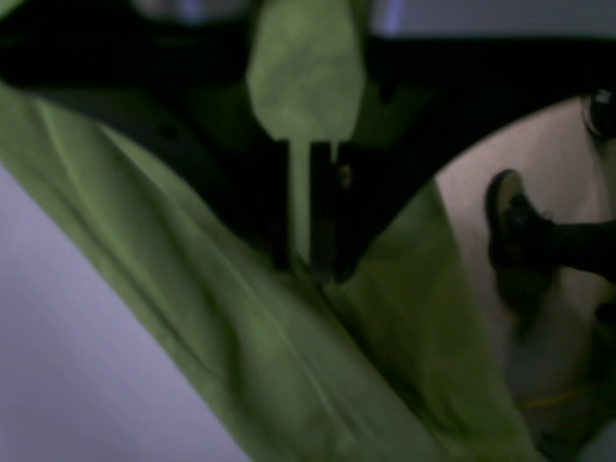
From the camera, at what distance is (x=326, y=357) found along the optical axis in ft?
0.554

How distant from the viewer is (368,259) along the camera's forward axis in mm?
180

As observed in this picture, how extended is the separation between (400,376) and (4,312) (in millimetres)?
190

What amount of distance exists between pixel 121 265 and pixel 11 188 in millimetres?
49

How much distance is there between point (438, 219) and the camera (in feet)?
0.620

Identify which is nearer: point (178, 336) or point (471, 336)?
point (178, 336)

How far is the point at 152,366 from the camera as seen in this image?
15.5 centimetres

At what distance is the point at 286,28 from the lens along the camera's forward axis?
15.3 centimetres

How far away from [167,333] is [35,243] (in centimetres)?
6.2

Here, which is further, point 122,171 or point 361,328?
point 361,328

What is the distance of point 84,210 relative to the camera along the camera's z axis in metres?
0.134

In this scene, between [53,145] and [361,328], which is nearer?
[53,145]

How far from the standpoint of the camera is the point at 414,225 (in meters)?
0.185

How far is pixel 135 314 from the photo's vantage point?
0.484 ft

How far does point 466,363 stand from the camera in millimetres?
212

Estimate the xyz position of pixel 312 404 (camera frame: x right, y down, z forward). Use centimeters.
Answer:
(0.3, 9.0, 17.9)

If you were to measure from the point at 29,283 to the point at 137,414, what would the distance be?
0.073m

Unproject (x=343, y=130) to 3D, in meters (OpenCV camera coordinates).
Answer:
(0.017, -0.049, 0.166)

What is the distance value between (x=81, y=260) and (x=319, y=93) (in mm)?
125

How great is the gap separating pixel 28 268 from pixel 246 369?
0.099 metres

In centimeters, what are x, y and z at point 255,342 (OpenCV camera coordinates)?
(-2.5, 5.4, 16.4)
